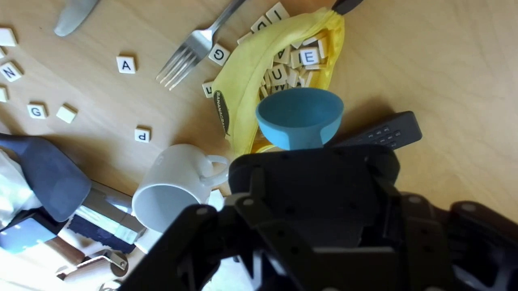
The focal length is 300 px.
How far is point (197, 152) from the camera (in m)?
0.379
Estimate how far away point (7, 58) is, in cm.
34.4
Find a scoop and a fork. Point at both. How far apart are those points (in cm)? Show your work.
Scoop: pixel (299, 109), depth ~ 22.5 cm
Fork: pixel (200, 40), depth ~ 32.7 cm
Offset in the image plane ~ 13.1 cm
Depth offset = 32.7 - 22.5 = 10.2 cm
Straight-line distance = sqrt(offset in the image plane**2 + depth offset**2) = sqrt(13.1**2 + 10.2**2) = 16.6 cm
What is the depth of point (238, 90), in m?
0.318
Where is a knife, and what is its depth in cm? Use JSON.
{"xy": [77, 16], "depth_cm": 31.6}
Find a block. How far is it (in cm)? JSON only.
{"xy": [309, 56], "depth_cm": 31.5}
